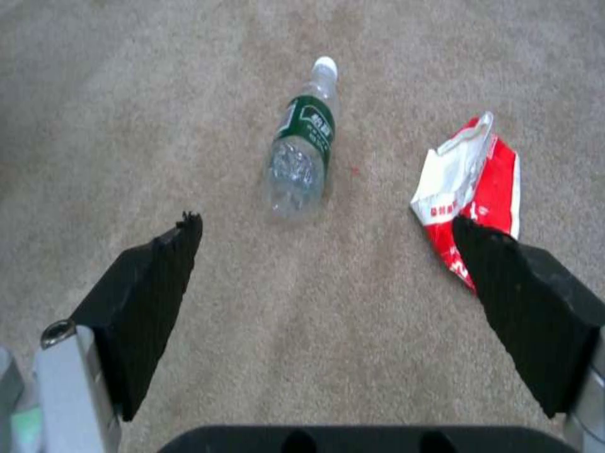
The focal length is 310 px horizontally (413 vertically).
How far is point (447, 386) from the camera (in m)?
0.25
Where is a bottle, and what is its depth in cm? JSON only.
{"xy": [297, 162], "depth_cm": 26.6}
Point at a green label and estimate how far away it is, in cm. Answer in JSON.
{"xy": [307, 120], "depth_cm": 28.6}
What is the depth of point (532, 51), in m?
0.44
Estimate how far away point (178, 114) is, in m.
0.38
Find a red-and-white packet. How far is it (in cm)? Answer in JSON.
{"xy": [469, 178], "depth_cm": 28.0}
